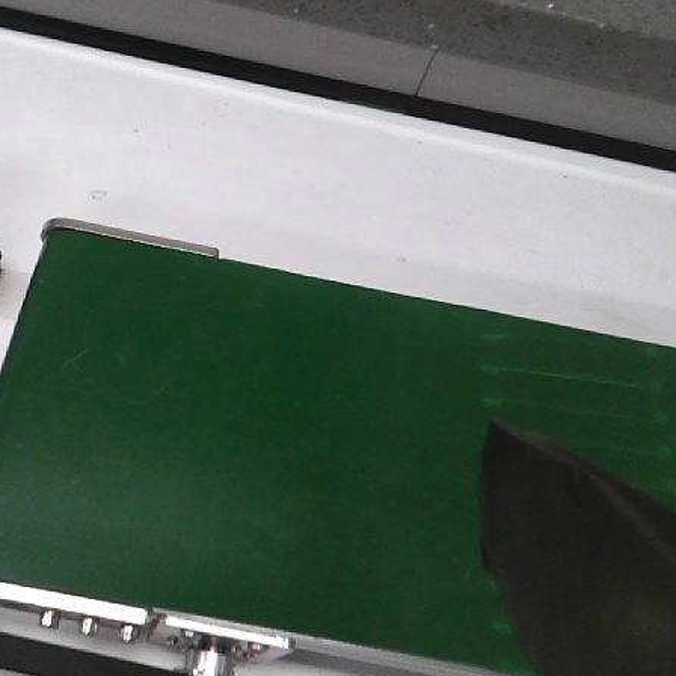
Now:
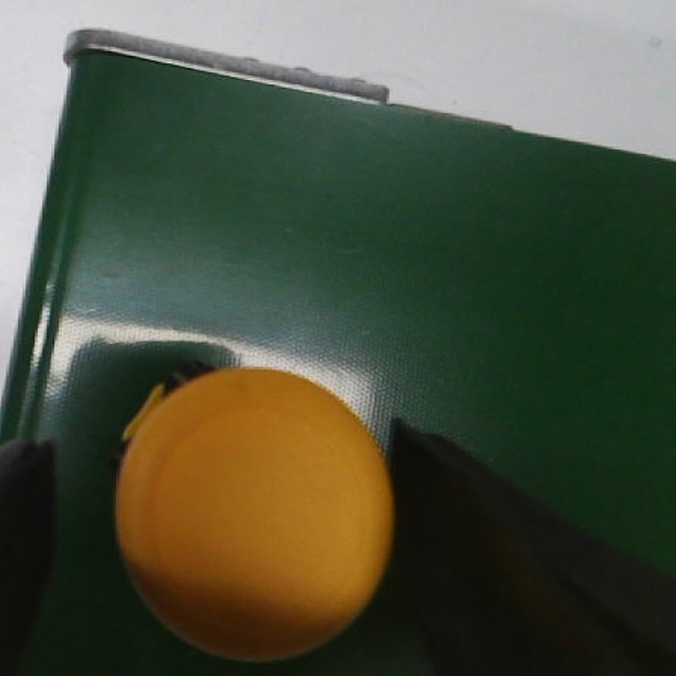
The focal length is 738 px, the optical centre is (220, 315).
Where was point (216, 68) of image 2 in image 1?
[124, 237]
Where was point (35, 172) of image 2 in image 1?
[13, 321]
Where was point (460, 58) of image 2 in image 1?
[283, 264]
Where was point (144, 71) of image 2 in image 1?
[84, 238]
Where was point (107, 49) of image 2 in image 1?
[66, 226]
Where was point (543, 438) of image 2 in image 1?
[312, 431]
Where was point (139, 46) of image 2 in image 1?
[83, 226]
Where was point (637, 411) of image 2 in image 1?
[367, 417]
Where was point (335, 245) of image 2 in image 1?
[189, 325]
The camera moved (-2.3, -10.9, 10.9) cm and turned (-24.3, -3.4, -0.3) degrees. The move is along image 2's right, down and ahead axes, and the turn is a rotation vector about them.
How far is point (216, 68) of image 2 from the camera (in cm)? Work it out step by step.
In image 1: (124, 237)
Lens distortion: small
With the camera's turn undone = (124, 237) rotated by (24.3, 3.4, 0.3) degrees = (159, -116)
Disparity in y = -116 - 68 = -184 px
Pixels from centre = -116 - 315 = -431 px
Depth = (focal length * move down - pixels from centre * move ahead) / disparity = (738 * (-10.9) - (-431) * 10.9) / (-184) = (-8044.2 - (-4697.9)) / (-184) = -3346.3 / (-184) = 18.2 cm
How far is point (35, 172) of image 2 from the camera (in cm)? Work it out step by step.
In image 1: (13, 321)
Lens distortion: small
With the camera's turn undone = (13, 321) rotated by (24.3, 3.4, 0.3) degrees = (44, -10)
Disparity in y = -10 - 172 = -182 px
Pixels from centre = -10 - 315 = -325 px
Depth = (focal length * move down - pixels from centre * move ahead) / disparity = (738 * (-10.9) - (-325) * 10.9) / (-182) = (-8044.2 - (-3542.5)) / (-182) = -4501.7 / (-182) = 24.7 cm
